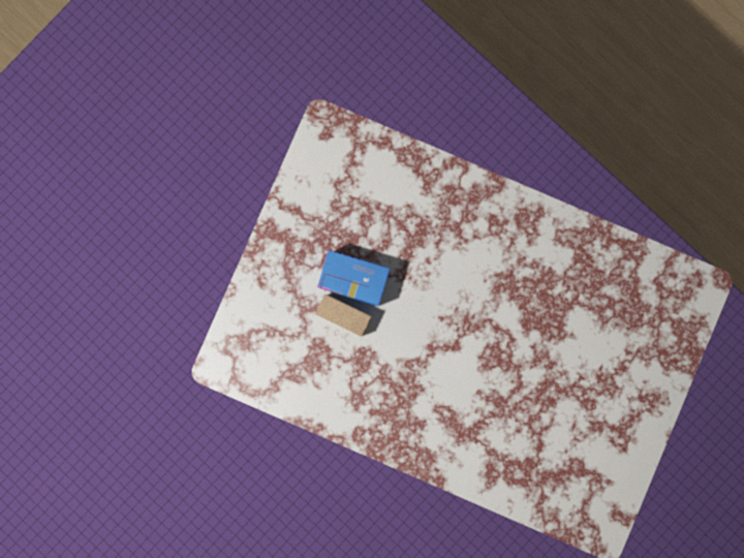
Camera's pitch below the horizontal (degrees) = 87
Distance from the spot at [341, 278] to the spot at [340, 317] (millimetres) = 40
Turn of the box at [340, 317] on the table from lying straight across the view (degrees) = 26
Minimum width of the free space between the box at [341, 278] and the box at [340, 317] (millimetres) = 4
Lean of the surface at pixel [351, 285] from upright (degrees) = 90
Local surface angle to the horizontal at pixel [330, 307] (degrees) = 0
